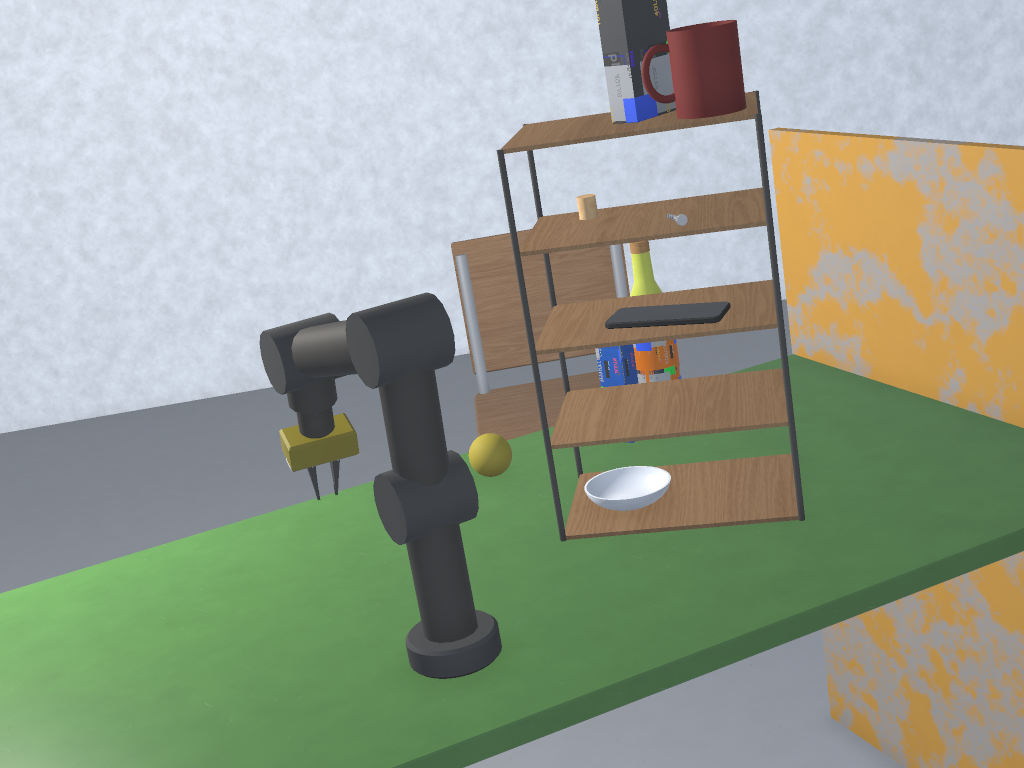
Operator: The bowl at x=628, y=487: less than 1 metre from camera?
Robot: No.
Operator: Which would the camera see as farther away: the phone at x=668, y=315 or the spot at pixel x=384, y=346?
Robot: The phone at x=668, y=315.
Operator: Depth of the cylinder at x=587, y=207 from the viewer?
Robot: 1.90 metres.
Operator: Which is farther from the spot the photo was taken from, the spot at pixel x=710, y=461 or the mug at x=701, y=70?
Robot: The spot at pixel x=710, y=461.
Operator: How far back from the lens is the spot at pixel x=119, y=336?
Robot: 5.58 metres.
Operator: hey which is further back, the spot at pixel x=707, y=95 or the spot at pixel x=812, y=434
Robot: The spot at pixel x=812, y=434.
